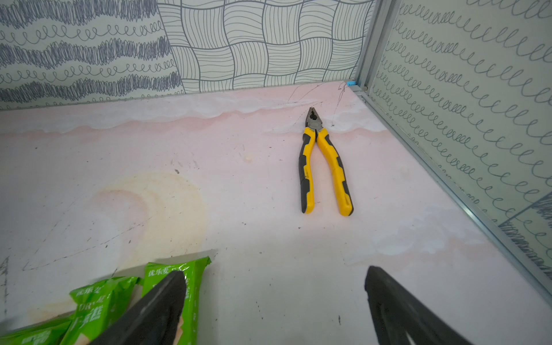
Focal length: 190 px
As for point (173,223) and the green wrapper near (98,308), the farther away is point (173,223).
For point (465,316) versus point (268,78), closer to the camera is point (465,316).
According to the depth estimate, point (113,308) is 0.133m from the camera.
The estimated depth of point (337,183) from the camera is 0.221m.
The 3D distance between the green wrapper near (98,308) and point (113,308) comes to 0.009m.
